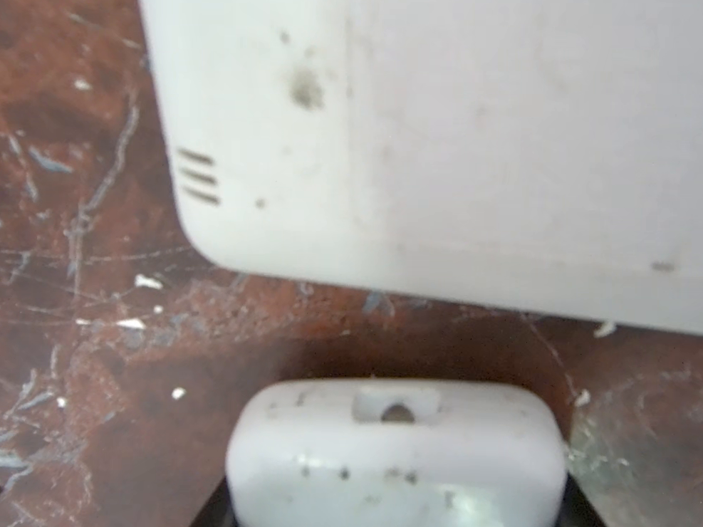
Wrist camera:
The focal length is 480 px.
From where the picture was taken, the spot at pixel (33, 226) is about 95 millimeters away.
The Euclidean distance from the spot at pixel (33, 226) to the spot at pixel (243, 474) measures 57 millimeters.
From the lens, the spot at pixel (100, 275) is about 96 millimeters away.
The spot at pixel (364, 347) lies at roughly 89 millimeters from the camera.
